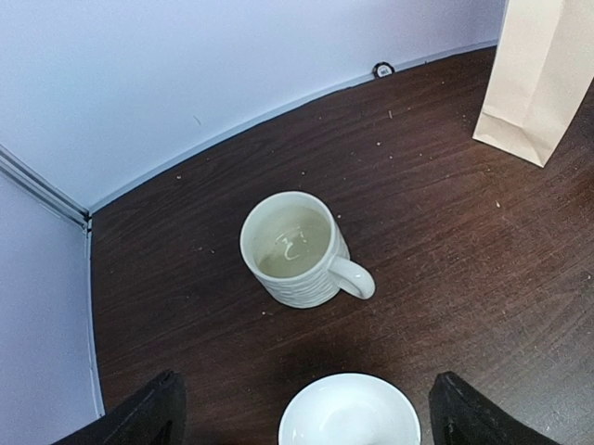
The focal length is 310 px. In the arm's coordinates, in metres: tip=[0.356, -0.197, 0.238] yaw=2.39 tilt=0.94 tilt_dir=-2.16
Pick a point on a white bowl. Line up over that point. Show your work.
White bowl: pixel (345, 408)
Spot straight below the gripper: (351, 388)
Error right in the picture: about -0.008 m
Error up in the picture: about -0.021 m
Picture right, in the arm's axes = (cos(yaw), sin(yaw)) = (cos(2.39), sin(2.39)) = (-0.731, 0.683)
Picture up, in the arm's axes = (-sin(yaw), cos(yaw)) = (-0.683, -0.731)
Move = error right * picture right + error up * picture up = -0.008 * (-0.731, 0.683) + (-0.021) * (-0.683, -0.731) = (0.020, 0.010) m
Target = tip + move = (0.356, -0.197) + (0.020, 0.010) = (0.376, -0.187) m
Length of the move = sqrt(0.020^2 + 0.010^2) = 0.022 m
Lined up already (within 0.02 m)? 0.022 >= 0.02, so no
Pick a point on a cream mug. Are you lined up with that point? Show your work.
Cream mug: pixel (291, 241)
Spot straight below the gripper: (351, 388)
Error right in the picture: about -0.062 m
Error up in the picture: about 0.157 m
Picture right, in the arm's axes = (cos(yaw), sin(yaw)) = (cos(2.39), sin(2.39)) = (-0.731, 0.683)
Picture up, in the arm's axes = (-sin(yaw), cos(yaw)) = (-0.683, -0.731)
Move = error right * picture right + error up * picture up = -0.062 * (-0.731, 0.683) + 0.157 * (-0.683, -0.731) = (-0.062, -0.157) m
Target = tip + move = (0.356, -0.197) + (-0.062, -0.157) = (0.294, -0.354) m
Length of the move = sqrt((-0.062)^2 + (-0.157)^2) = 0.169 m
Lined up (within 0.02 m)? 0.169 >= 0.02, so no
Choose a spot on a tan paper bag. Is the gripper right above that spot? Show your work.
Tan paper bag: pixel (543, 69)
Spot straight below the gripper: (351, 388)
Error right in the picture: about 0.238 m
Error up in the picture: about 0.266 m
Picture right, in the arm's axes = (cos(yaw), sin(yaw)) = (cos(2.39), sin(2.39)) = (-0.731, 0.683)
Picture up, in the arm's axes = (-sin(yaw), cos(yaw)) = (-0.683, -0.731)
Move = error right * picture right + error up * picture up = 0.238 * (-0.731, 0.683) + 0.266 * (-0.683, -0.731) = (-0.356, -0.032) m
Target = tip + move = (0.356, -0.197) + (-0.356, -0.032) = (0.000, -0.229) m
Length of the move = sqrt((-0.356)^2 + (-0.032)^2) = 0.357 m
Lined up (within 0.02 m)? 0.357 >= 0.02, so no
